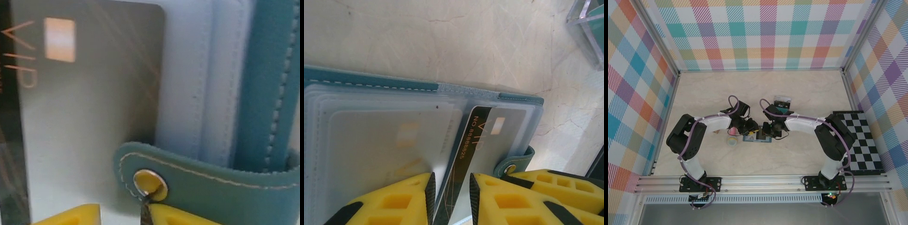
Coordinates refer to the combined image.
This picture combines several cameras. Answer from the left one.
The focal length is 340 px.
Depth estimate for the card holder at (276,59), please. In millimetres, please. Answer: 73 mm
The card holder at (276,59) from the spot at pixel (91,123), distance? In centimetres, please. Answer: 4.8 cm
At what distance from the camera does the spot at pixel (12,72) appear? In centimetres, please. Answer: 9.2 cm
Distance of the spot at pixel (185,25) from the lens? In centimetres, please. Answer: 7.3 cm
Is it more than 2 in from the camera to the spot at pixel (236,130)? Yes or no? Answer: yes
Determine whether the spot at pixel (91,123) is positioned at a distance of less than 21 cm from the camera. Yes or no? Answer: yes
